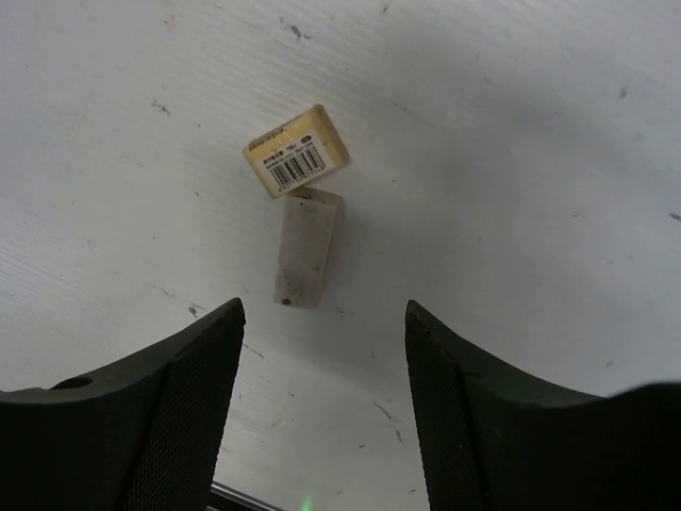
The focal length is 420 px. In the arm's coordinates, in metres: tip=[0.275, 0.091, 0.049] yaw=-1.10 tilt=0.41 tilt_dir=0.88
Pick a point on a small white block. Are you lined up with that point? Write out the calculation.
Small white block: at (311, 210)
Where the gripper would land: (342, 255)
Error right in the image ≈ -0.011 m
Error up in the image ≈ 0.026 m
Image right, in the arm's axes = (cos(yaw), sin(yaw)) = (cos(-1.10), sin(-1.10)) = (0.454, -0.891)
Image up, in the arm's axes = (-sin(yaw), cos(yaw)) = (0.891, 0.454)
Move = error right · image right + error up · image up = -0.011 · (0.454, -0.891) + 0.026 · (0.891, 0.454) = (0.018, 0.022) m
Goal = tip + move = (0.275, 0.091) + (0.018, 0.022) = (0.293, 0.113) m
Length of the move = √(0.018² + 0.022²) = 0.028 m
Lined up (within 0.02 m)? 0.028 ≥ 0.02, so no
